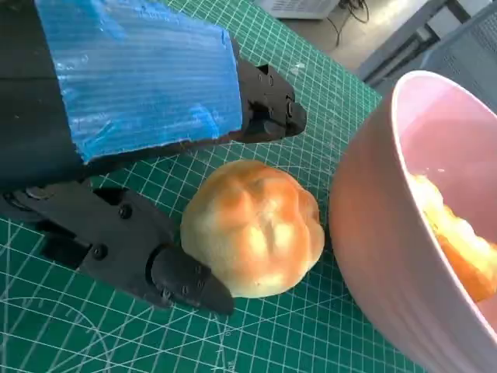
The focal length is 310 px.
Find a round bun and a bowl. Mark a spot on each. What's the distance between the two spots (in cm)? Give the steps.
Round bun: pixel (251, 225), depth ≈ 13.5 cm
Bowl: pixel (430, 128), depth ≈ 22.7 cm
Difference in the image plane ≈ 14.9 cm
Depth difference = 22.7 - 13.5 = 9.2 cm
Straight-line distance = √(difference in the image plane² + depth difference²) = √(14.9² + 9.2²) = 17.5 cm
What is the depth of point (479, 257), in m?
0.186
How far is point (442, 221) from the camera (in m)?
0.185
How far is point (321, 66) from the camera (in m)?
0.316
